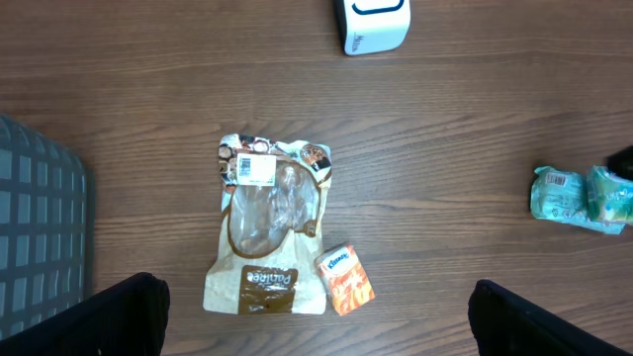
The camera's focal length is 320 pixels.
Relative to the camera, is the spot at pixel (426, 95) farther off than the spot at pixel (484, 308)? Answer: Yes.
Range to the spot at pixel (553, 45)? Answer: ~50.7 centimetres.
Depth of the spot at pixel (504, 110) from the viewer? Answer: ~48.5 centimetres.
Roughly how far is the spot at pixel (557, 103) from the spot at pixel (440, 113) in the actual scene? Answer: ~19.1 centimetres.
